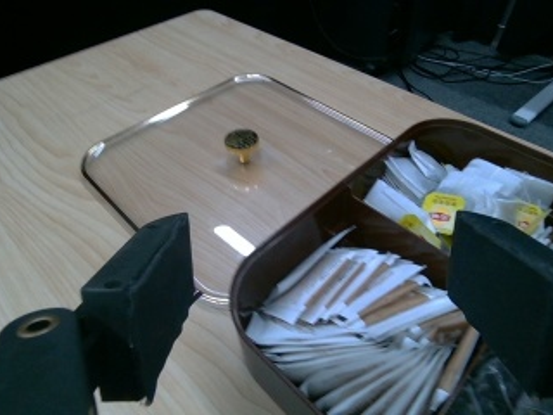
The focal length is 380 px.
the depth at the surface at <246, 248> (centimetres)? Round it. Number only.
30
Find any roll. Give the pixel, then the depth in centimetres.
Can't see any roll
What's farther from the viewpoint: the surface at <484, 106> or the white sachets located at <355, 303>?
surface at <484, 106>
